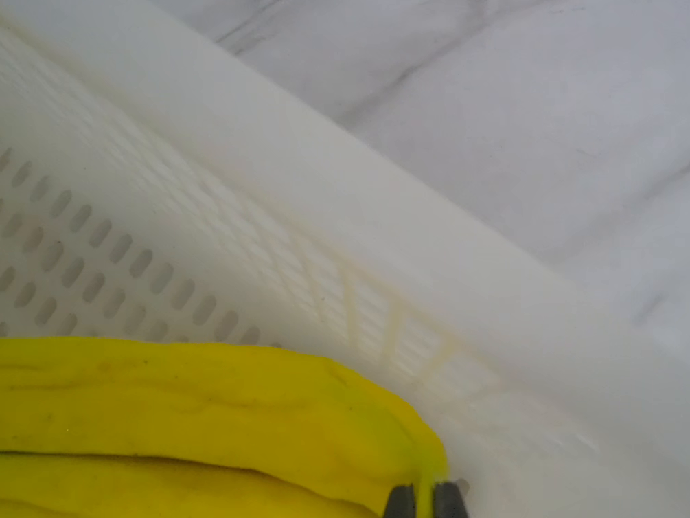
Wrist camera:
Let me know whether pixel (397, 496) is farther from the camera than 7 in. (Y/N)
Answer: N
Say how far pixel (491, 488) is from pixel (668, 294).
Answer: Best guess: 3.3 in.
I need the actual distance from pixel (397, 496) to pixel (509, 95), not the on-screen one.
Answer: 5.1 in or so.
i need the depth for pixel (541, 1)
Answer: About 6.4 in from the camera.
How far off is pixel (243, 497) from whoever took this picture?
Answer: 5.5 in from the camera.
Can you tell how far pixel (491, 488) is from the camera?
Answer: Estimated at 5.7 in.
